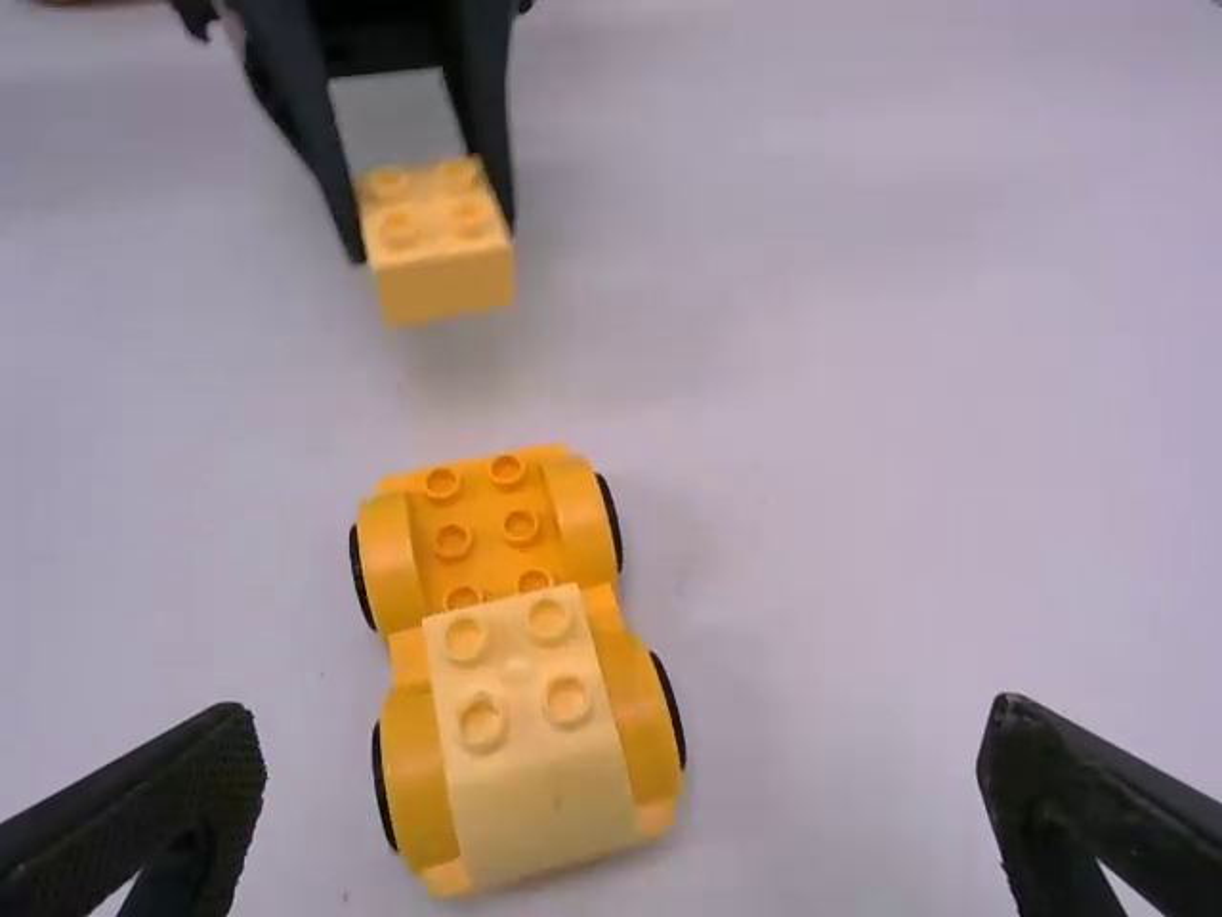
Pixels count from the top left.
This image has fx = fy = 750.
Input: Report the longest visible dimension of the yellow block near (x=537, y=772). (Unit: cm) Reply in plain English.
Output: The physical length of the yellow block near (x=537, y=772) comes to roughly 5.0 cm.
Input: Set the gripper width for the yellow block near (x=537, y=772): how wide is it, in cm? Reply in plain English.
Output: Width-wise, the yellow block near (x=537, y=772) comes in at 3.1 cm.
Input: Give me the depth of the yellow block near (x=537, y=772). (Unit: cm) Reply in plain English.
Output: The distance from the camera to the yellow block near (x=537, y=772) is 13.4 cm.
